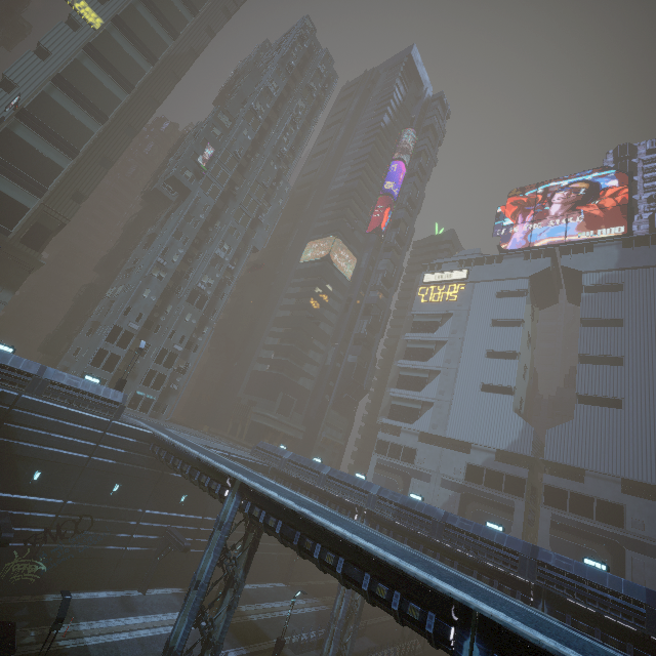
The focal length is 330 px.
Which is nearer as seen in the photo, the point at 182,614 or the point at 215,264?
the point at 182,614

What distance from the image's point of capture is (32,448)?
883 inches

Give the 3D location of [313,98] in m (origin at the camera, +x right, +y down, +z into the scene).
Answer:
(-2.85, -43.98, 62.97)

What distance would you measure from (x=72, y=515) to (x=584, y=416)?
5673cm

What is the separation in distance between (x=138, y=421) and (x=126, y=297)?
1648cm

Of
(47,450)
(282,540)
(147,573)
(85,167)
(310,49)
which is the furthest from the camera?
(310,49)

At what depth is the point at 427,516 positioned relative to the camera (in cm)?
2603

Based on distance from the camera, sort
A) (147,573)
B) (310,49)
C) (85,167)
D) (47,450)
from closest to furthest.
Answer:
(47,450) → (147,573) → (85,167) → (310,49)

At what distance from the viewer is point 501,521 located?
43.7 m

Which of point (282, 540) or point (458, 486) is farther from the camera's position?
point (458, 486)

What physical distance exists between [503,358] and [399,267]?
32430 mm

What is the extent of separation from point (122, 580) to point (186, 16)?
68.7 m

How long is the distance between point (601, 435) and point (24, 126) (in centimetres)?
7587

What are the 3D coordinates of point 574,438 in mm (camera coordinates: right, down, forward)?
(32599, 14571, 43375)

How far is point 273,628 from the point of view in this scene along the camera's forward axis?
29031 millimetres

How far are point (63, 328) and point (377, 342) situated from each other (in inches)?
2127

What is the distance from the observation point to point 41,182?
117ft

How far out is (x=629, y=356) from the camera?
44094 mm

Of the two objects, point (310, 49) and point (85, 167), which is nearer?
point (85, 167)

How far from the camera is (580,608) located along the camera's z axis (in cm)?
1933

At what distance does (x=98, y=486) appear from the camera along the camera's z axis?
25500 millimetres

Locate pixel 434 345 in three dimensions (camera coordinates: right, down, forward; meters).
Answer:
(20.44, 3.46, 63.19)

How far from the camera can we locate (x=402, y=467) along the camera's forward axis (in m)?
54.9
